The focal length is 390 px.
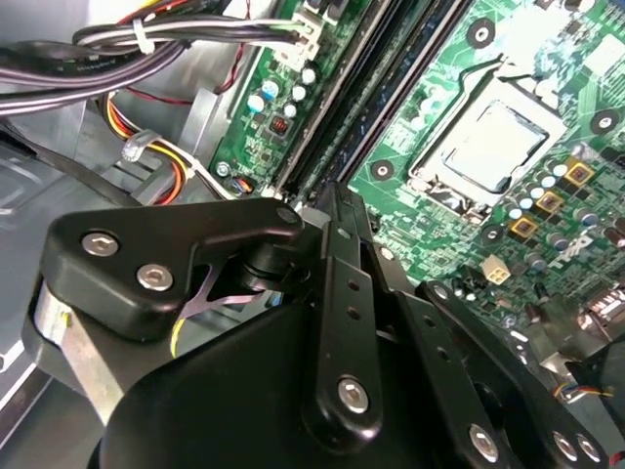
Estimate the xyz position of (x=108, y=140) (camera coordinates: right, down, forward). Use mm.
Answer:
(-101, -45, 191)

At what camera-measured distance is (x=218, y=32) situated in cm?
12.9

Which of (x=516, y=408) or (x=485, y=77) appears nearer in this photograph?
(x=516, y=408)

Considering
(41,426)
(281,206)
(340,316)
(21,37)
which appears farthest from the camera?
(21,37)

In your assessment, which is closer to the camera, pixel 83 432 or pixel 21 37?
pixel 83 432

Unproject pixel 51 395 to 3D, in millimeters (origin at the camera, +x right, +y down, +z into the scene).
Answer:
(-122, 77, 180)

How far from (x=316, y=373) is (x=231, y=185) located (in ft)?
0.522

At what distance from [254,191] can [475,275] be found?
0.459ft

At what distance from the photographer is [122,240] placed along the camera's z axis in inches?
3.08

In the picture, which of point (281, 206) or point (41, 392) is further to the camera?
point (41, 392)

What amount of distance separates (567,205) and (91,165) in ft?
0.802

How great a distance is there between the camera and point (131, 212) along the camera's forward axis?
8.7 cm

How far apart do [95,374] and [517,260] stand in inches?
8.91

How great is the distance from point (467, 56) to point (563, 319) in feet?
0.558

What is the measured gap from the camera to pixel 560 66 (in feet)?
0.560

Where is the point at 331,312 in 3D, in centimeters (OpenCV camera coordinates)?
(0.4, 1.7, 8.2)

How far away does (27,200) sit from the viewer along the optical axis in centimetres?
14.0

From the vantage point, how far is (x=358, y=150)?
0.623 feet

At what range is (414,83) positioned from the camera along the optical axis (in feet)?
0.579

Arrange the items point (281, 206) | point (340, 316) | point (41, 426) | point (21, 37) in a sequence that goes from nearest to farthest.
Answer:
point (340, 316) < point (281, 206) < point (41, 426) < point (21, 37)

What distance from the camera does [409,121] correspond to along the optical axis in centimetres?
18.9

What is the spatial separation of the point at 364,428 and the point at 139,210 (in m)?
0.066

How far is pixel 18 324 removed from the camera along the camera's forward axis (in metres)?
0.104
